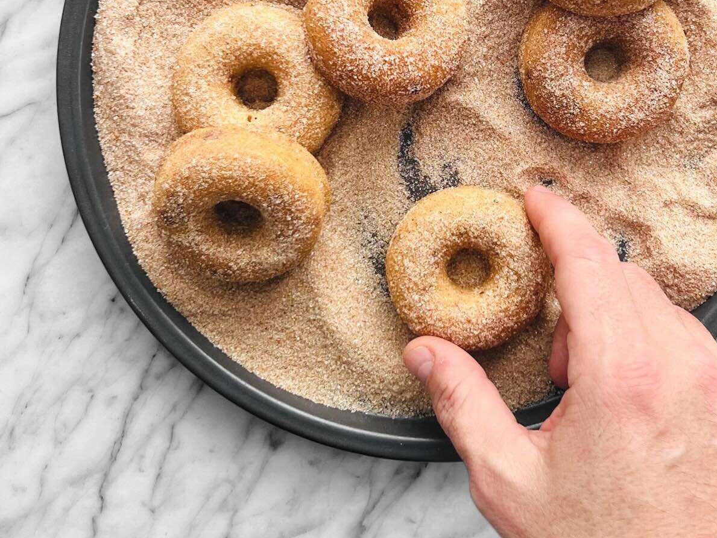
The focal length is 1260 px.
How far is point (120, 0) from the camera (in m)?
0.511
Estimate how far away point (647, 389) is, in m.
0.449
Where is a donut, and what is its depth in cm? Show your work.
Position in the image: (240, 203)
Opposite edges: (154, 186), (322, 218)
Size in the image = √((322 - 154)² + (218 - 186)²) = 171 px
Physical size ≈ 6.6 cm
Distance from the camera = focal length · physical size / size in the image = 1260 · 6.6 / 171 = 48.6 cm
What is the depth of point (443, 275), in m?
0.502
